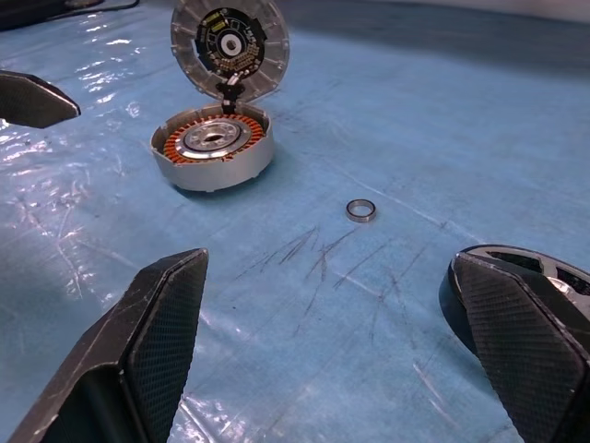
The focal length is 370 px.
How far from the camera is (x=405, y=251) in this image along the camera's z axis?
0.207 meters

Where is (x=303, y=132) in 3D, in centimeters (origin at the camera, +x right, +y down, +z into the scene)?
(1.3, -7.7, 31.1)

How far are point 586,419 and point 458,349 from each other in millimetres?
111

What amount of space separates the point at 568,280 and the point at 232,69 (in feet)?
0.835

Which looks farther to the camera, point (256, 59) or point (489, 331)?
point (256, 59)

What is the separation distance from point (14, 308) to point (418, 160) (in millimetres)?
278

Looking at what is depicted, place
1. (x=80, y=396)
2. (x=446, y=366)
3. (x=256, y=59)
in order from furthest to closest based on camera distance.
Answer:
(x=256, y=59) → (x=446, y=366) → (x=80, y=396)

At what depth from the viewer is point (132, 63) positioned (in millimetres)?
493

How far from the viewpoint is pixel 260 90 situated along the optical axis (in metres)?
0.294

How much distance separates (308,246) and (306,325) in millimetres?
52

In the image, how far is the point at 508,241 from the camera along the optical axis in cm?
20.6

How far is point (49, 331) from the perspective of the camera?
0.193 m

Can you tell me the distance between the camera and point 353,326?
17.7cm

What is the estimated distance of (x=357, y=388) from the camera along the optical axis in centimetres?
15.6

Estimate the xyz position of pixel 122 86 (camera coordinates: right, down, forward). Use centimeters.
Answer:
(-20.0, -16.3, 43.1)

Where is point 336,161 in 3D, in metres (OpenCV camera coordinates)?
(0.036, -0.046, 0.276)

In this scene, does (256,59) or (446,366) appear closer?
(446,366)

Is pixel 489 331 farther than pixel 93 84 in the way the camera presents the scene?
No

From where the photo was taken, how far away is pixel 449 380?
153 millimetres

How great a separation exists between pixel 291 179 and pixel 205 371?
145 millimetres

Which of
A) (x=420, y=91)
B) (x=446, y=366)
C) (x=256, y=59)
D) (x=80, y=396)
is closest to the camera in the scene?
(x=80, y=396)

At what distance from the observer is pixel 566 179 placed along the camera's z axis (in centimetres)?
23.8

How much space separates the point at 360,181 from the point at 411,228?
2.14 inches
